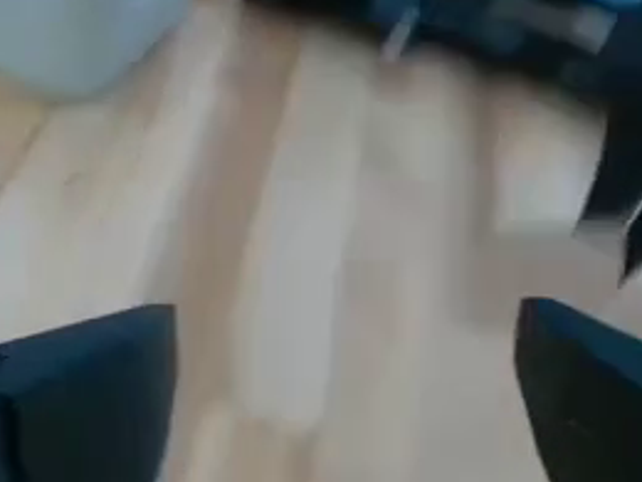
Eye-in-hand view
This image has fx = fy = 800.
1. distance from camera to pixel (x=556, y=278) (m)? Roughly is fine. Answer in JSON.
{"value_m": 0.43}
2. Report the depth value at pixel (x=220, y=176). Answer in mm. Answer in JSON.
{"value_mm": 392}
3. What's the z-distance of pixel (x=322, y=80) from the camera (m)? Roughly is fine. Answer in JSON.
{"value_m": 0.47}
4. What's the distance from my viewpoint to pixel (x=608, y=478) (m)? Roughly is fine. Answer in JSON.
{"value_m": 0.09}
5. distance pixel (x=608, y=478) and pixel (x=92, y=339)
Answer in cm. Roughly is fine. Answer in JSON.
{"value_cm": 6}
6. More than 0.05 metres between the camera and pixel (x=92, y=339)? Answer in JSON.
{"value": true}
